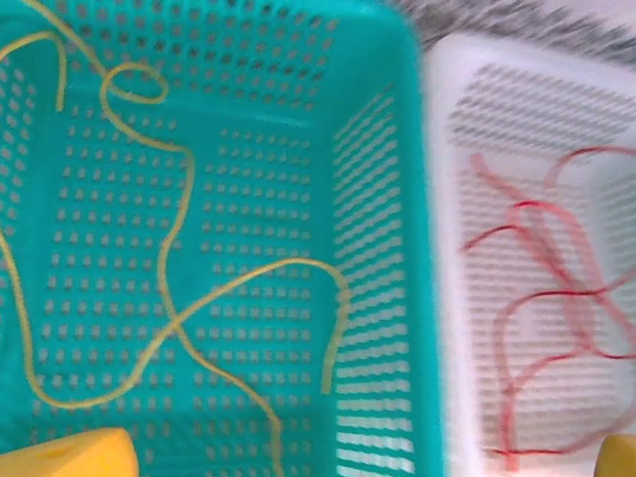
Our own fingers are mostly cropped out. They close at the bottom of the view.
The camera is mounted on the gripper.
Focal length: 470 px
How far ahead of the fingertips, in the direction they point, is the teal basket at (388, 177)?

22.1cm.

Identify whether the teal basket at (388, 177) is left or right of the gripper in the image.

Right.

